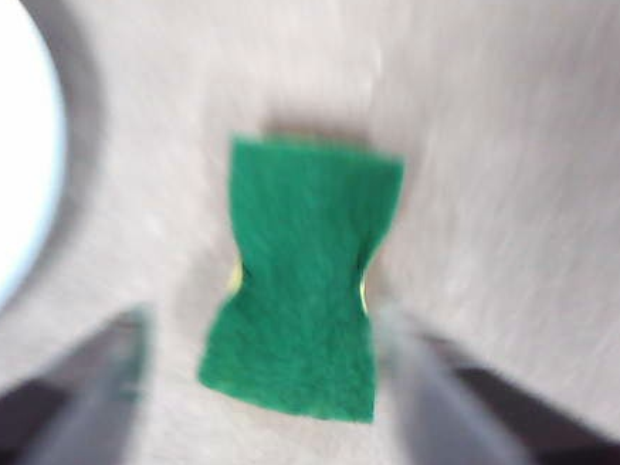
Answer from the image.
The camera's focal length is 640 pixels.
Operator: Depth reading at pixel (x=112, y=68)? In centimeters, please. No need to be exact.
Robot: 28cm.
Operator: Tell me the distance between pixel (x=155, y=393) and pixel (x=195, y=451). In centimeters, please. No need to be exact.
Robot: 3cm.
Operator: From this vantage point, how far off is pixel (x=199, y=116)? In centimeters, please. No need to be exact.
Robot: 28cm.
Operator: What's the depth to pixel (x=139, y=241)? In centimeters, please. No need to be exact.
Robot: 28cm.
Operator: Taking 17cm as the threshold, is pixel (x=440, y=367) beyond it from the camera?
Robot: No.
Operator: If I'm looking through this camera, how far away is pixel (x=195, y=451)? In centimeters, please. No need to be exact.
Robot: 27cm.
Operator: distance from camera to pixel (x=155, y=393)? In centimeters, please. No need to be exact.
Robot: 27cm.
